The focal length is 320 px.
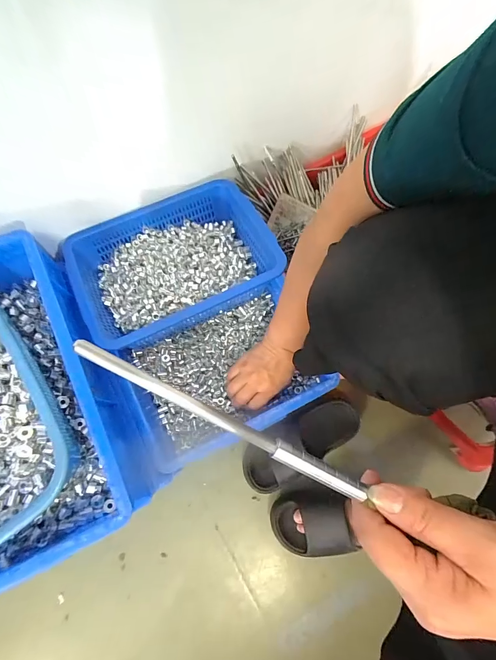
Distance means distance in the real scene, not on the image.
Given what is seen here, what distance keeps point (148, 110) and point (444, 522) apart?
55.8 centimetres

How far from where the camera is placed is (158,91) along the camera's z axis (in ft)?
1.45

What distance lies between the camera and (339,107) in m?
0.65

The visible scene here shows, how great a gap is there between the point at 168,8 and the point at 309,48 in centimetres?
25.1

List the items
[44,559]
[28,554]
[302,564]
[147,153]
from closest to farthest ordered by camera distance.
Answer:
1. [44,559]
2. [28,554]
3. [147,153]
4. [302,564]

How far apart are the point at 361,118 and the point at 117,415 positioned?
73.7 centimetres

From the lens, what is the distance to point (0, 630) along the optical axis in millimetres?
579

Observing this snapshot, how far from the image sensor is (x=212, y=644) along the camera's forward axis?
22.17 inches

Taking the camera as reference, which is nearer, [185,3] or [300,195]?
[185,3]

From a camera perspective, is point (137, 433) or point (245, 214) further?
point (245, 214)

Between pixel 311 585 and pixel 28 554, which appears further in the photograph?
pixel 311 585

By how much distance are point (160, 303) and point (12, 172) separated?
266 mm

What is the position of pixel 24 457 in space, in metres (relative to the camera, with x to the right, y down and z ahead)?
(-0.272, 0.156, 0.381)

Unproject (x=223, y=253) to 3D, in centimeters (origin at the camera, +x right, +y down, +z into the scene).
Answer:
(-4.3, -13.2, 58.0)

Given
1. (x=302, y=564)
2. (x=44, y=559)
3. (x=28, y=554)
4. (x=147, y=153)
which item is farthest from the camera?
(x=302, y=564)

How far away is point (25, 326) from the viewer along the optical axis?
18.72 inches

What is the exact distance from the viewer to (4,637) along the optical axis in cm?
57.5

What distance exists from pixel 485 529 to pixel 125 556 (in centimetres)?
65.7

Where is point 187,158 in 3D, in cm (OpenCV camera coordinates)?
(-10.5, -29.3, 58.2)

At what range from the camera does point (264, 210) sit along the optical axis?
2.197 ft

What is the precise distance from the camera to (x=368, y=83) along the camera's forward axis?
0.62 metres

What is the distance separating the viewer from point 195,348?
1.932ft

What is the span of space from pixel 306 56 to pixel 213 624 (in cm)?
98.2
